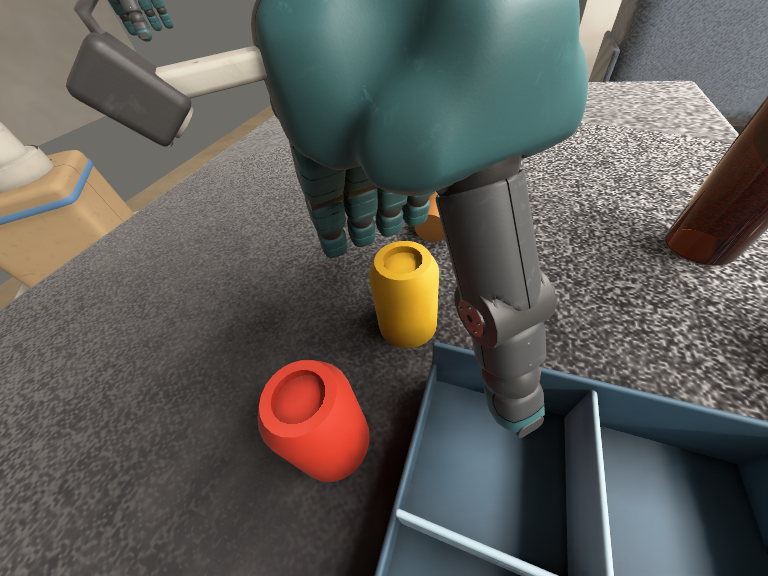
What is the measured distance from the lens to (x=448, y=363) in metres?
0.220

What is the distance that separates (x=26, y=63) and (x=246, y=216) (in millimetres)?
4808

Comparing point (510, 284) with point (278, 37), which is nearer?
point (278, 37)

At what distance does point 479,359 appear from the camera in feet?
0.494

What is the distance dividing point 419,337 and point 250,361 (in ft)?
0.525

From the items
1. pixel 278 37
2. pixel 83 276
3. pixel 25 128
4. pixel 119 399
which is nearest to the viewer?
pixel 278 37

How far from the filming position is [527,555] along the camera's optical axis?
0.569 feet

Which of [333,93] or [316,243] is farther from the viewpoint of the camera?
[316,243]

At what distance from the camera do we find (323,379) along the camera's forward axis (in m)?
0.173

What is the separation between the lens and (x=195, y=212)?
1.559 ft

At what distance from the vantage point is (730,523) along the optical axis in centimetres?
17.3

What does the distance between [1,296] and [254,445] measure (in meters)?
2.399

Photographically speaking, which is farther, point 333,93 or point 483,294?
point 483,294

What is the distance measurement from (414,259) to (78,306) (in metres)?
0.409

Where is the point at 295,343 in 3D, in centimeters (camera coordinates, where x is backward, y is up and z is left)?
(-29.3, -5.4, 8.6)

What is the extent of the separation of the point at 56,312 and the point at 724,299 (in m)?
0.701

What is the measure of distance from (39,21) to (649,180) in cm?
537.0

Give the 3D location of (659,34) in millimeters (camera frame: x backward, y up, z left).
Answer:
(-1418, 1186, -1289)

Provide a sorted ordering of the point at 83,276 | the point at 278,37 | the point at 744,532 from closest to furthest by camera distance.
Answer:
the point at 278,37 → the point at 744,532 → the point at 83,276

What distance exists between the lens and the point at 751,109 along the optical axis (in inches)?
58.96

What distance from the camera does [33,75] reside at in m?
3.123

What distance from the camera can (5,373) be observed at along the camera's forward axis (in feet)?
1.006

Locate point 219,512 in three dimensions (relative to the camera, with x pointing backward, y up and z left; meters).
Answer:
(-0.208, -0.154, 0.113)
